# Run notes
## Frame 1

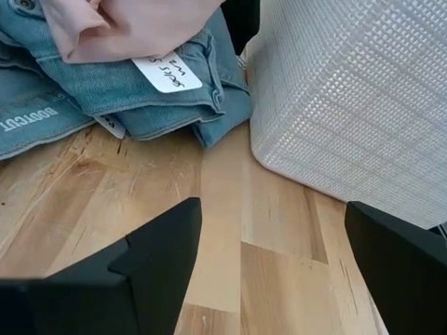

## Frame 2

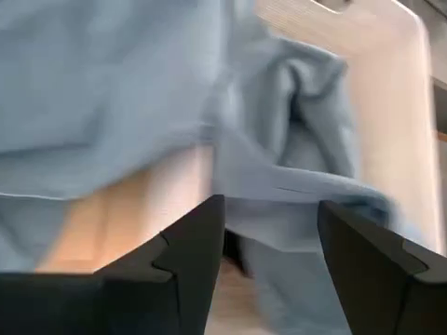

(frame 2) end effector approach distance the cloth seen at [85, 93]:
212 millimetres.
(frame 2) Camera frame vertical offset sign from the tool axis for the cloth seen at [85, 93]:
Up.
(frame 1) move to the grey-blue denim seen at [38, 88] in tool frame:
157 millimetres left; 34 millimetres up; 126 millimetres forward.
